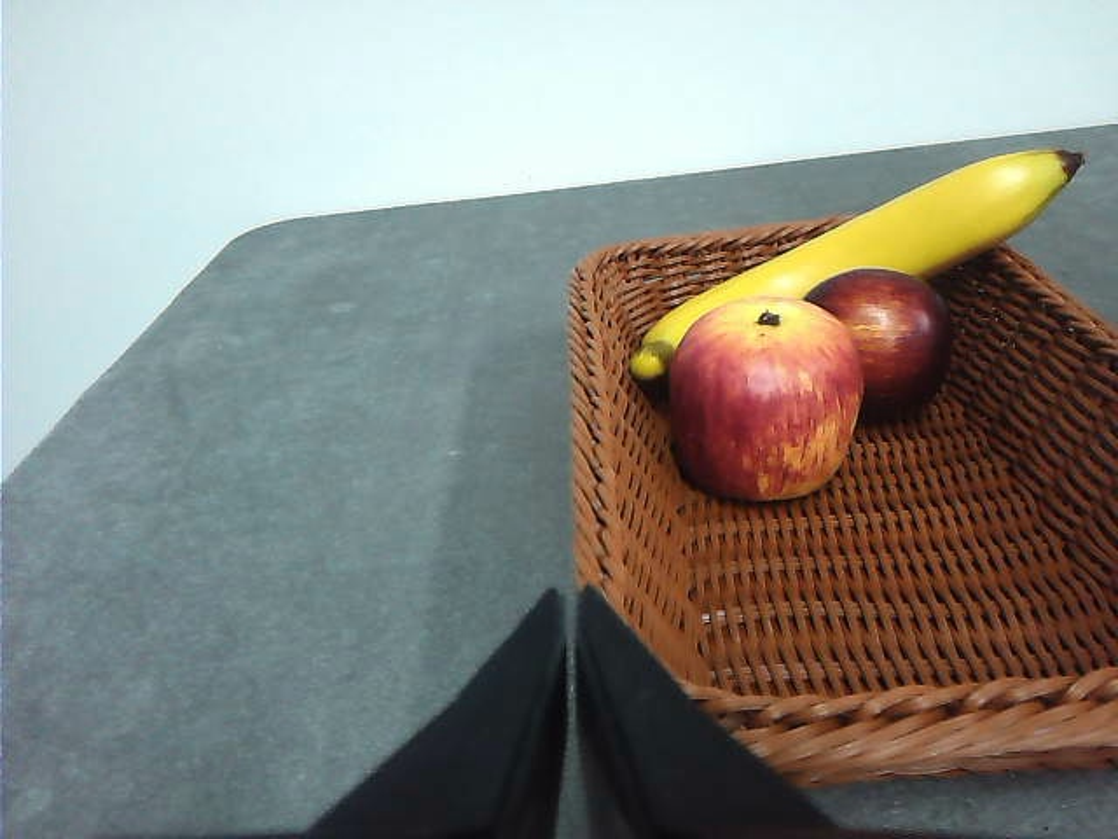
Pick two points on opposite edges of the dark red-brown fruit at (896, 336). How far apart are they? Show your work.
Real size: about 5.5 cm
Endpoints: (860, 269), (925, 389)
Size in the image = sqrt((925 - 860)^2 + (389 - 269)^2) = 136 px
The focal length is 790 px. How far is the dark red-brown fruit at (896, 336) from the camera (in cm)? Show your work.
Distance from the camera = focal length * real size / size in the image = 790 * 5.5 / 136 = 31.9 cm
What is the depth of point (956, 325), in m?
0.36
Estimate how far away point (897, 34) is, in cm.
64.2
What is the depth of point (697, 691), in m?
0.18
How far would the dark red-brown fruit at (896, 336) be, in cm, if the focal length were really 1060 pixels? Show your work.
Distance from the camera = focal length * real size / size in the image = 1060 * 5.5 / 136 = 42.9 cm
